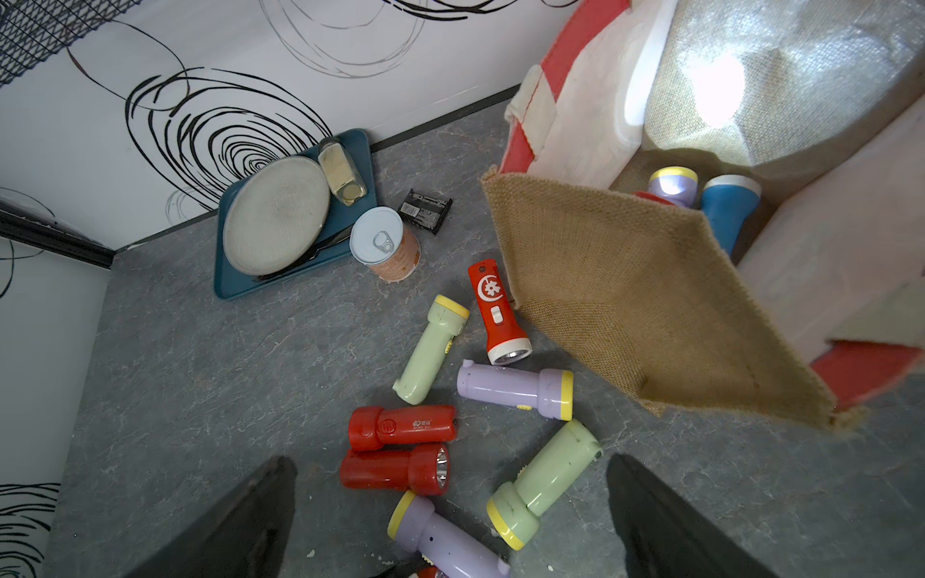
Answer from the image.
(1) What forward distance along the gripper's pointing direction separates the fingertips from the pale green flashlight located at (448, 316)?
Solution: 254 mm.
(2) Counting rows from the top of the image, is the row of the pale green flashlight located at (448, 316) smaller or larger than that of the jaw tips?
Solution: Smaller.
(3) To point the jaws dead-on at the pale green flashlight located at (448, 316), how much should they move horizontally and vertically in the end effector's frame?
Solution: 8 mm left; 104 mm down.
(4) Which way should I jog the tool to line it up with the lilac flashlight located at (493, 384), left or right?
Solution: Right.
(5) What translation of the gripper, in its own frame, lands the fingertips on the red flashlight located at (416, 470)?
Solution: 40 mm left; 216 mm down; 155 mm forward.
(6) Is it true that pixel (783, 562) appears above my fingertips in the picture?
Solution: No.
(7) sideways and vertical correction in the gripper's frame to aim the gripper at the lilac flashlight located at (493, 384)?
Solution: 40 mm right; 149 mm down.
